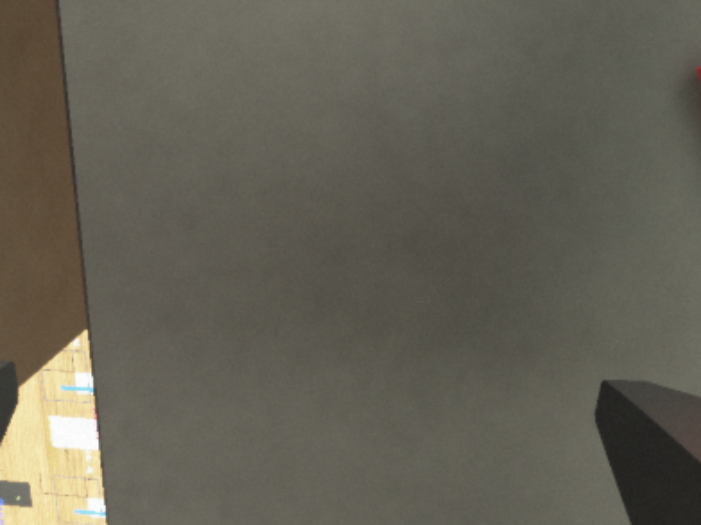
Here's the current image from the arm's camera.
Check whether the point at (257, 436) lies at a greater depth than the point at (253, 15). yes
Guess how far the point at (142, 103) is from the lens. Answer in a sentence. Seen from the camera, the point at (142, 103) lies at a depth of 16.0 cm.
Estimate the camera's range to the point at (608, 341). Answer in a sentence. The point at (608, 341) appears at a camera distance of 16.6 cm.
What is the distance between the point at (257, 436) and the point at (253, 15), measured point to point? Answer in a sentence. The distance separating the point at (257, 436) and the point at (253, 15) is roughly 10.1 cm.
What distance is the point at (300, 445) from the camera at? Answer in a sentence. The point at (300, 445) appears at a camera distance of 18.3 cm.
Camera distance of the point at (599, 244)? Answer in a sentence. Seen from the camera, the point at (599, 244) lies at a depth of 15.9 cm.
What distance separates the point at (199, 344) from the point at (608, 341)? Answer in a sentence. A string stretched from the point at (199, 344) to the point at (608, 341) would measure 9.5 cm.
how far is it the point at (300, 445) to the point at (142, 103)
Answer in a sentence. The actual distance between the point at (300, 445) and the point at (142, 103) is close to 9.1 cm.
